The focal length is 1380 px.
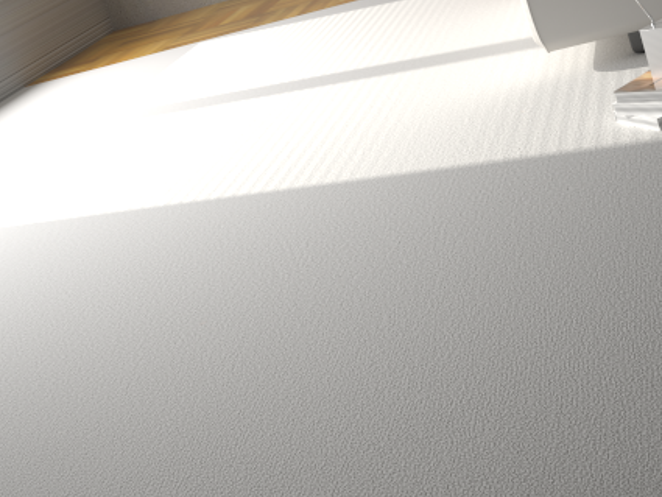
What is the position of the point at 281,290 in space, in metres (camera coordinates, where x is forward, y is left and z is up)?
(3.14, 0.11, -0.09)

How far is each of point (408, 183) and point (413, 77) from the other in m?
1.26

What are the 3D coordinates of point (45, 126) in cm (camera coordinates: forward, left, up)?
(606, 126, 53)

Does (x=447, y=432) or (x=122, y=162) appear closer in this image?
(x=447, y=432)

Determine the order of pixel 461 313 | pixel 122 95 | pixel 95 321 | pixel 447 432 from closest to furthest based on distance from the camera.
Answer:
pixel 447 432
pixel 461 313
pixel 95 321
pixel 122 95

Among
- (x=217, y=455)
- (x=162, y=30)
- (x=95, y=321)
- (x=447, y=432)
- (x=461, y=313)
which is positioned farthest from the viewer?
(x=162, y=30)

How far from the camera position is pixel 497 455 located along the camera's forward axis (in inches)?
85.6

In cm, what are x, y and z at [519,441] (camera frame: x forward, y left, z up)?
(219, -28, -29)

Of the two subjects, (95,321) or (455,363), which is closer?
(455,363)

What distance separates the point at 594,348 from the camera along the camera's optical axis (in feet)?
7.93

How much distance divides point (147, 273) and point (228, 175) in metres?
0.78

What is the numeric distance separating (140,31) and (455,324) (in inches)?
234

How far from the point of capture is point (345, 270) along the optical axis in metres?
3.15

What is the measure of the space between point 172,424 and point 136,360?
40 cm

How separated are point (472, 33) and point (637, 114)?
1824 mm

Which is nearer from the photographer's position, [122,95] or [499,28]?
[499,28]

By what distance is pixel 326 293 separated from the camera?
304 cm

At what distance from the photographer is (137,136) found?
5.26 m

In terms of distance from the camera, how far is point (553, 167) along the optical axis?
3399mm

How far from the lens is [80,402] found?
9.41ft

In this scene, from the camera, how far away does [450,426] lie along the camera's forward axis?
7.56ft

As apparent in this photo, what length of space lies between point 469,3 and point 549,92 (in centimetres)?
187

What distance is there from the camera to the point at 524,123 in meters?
3.84
